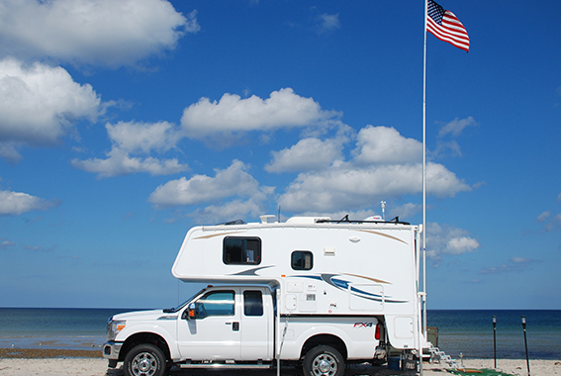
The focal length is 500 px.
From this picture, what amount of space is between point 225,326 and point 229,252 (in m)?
1.41

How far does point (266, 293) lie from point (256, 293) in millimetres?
202

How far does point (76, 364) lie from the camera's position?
13.1m

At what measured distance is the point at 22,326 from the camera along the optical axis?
48.0 meters

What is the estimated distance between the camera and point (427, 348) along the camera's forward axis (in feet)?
32.1

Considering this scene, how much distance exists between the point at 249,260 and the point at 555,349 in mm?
22324

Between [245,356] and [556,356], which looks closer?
[245,356]

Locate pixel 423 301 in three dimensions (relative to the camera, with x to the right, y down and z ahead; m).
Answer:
(2.94, 2.33, 10.17)

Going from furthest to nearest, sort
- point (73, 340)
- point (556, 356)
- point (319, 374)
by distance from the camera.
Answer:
1. point (73, 340)
2. point (556, 356)
3. point (319, 374)

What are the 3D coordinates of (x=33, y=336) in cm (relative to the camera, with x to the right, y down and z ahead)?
(-1506, 908, 3052)

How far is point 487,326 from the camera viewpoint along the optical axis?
176 feet

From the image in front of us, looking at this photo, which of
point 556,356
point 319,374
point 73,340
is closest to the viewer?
point 319,374

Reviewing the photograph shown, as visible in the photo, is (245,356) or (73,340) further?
(73,340)

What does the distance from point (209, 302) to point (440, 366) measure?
5.93m

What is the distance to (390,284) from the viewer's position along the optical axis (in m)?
9.87

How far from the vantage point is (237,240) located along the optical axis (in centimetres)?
992

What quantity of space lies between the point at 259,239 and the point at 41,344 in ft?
64.4

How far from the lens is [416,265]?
10.0 metres

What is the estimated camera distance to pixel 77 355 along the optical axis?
19057 millimetres

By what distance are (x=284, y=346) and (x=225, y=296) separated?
59.6 inches

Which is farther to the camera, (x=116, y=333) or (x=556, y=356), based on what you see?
(x=556, y=356)

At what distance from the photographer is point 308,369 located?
9.56m

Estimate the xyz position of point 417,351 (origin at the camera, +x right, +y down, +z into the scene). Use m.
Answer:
(2.69, 3.24, 9.78)
